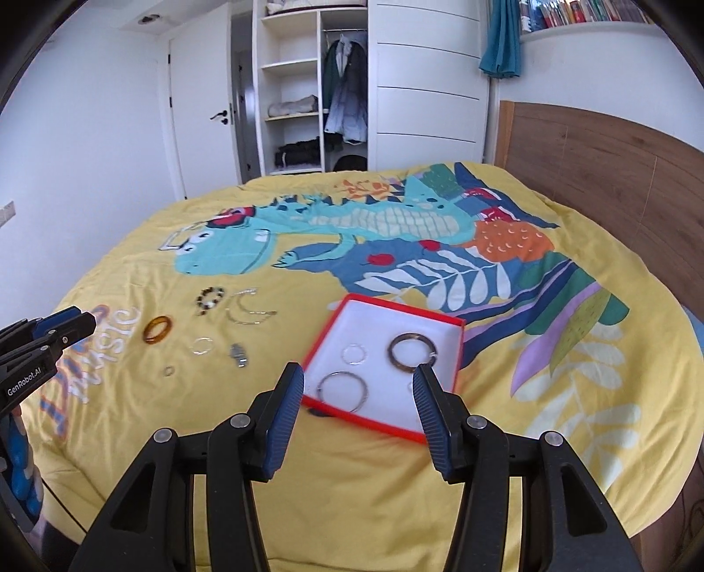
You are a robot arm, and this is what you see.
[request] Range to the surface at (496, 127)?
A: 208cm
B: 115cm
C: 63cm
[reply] B
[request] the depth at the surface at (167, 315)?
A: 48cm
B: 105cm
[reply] A
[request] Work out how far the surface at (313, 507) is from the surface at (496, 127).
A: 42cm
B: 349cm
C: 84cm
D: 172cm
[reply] D
